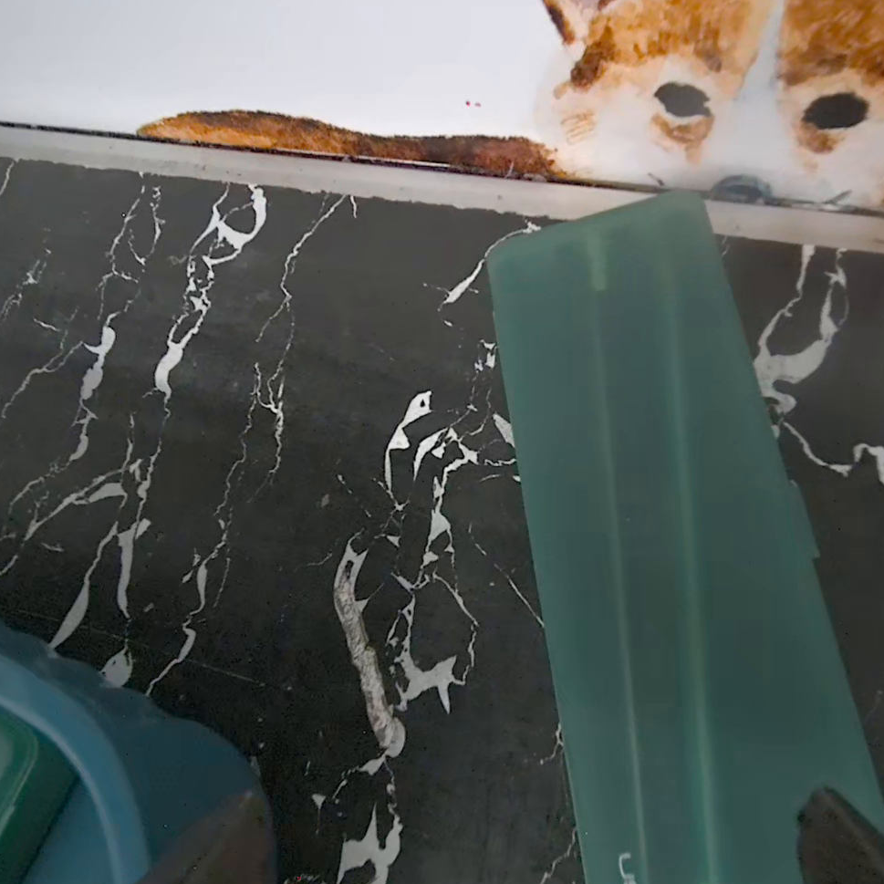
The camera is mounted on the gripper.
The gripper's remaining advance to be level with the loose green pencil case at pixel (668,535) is 0.074 meters.
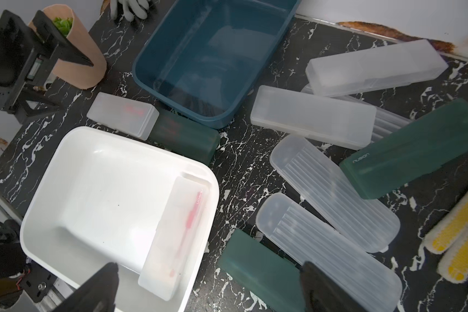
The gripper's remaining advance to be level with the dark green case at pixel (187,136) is 0.301 meters.
